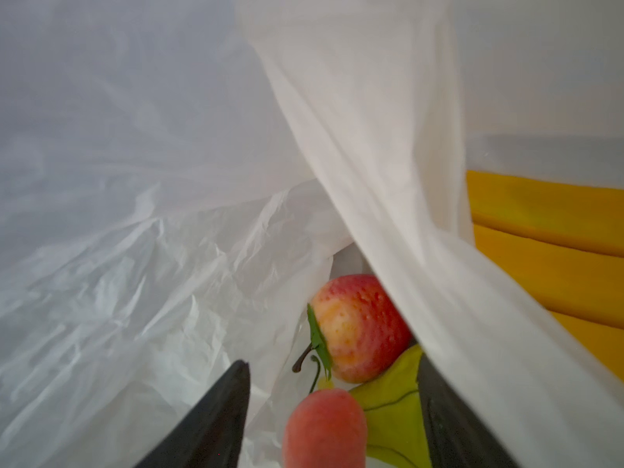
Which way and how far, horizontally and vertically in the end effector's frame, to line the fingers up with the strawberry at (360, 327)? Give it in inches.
0.7 inches to the right and 1.0 inches down.
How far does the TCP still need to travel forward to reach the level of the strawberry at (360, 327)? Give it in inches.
1.8 inches.
